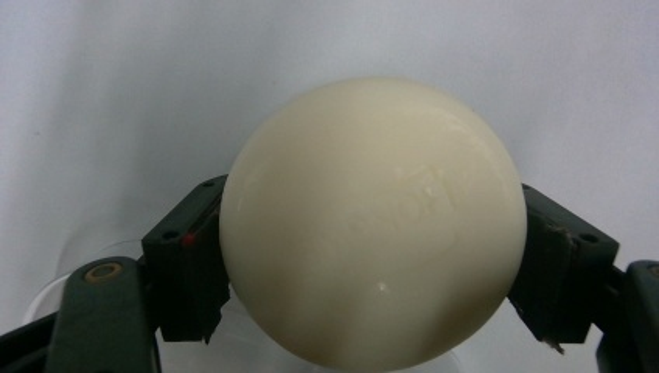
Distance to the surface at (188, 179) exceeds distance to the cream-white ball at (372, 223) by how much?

Depth difference is 0.037 m.

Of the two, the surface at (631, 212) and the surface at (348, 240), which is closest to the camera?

It's the surface at (348, 240).

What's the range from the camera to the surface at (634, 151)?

Roughly 0.101 m from the viewpoint.

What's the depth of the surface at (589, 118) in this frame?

Depth: 0.099 m.

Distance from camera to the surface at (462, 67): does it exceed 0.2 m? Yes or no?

no

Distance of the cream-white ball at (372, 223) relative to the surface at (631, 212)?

Estimated: 0.094 m.

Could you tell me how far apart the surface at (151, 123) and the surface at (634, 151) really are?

Straight line: 0.146 m.

